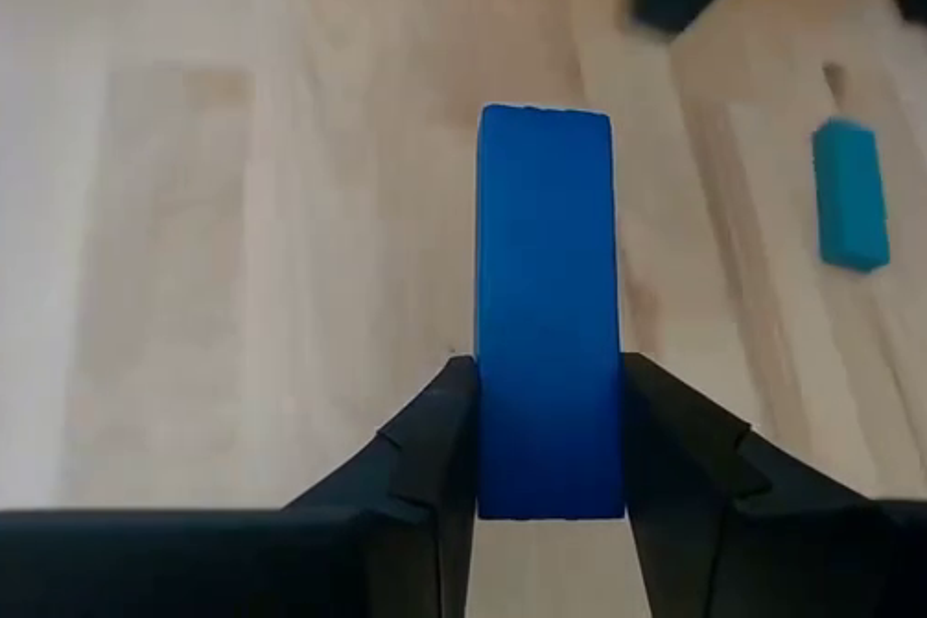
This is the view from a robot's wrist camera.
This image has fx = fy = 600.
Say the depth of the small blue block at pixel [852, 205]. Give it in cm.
Estimated at 26.0 centimeters.
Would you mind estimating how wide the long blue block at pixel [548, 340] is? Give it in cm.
roughly 2.3 centimeters
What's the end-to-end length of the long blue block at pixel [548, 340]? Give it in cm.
I'd guess 6.8 centimeters.
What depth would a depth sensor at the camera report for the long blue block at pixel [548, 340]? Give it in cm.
About 9.6 centimeters from the camera.
